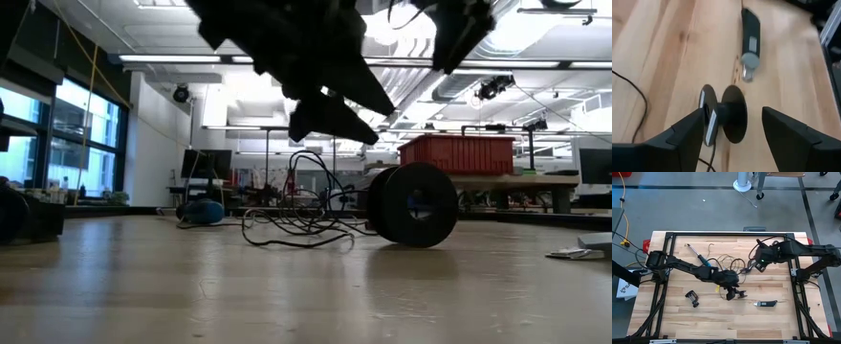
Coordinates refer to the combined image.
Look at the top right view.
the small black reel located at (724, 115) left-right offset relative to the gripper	Left 3 mm
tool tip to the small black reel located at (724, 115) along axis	53 mm
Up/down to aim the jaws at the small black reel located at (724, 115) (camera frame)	Down
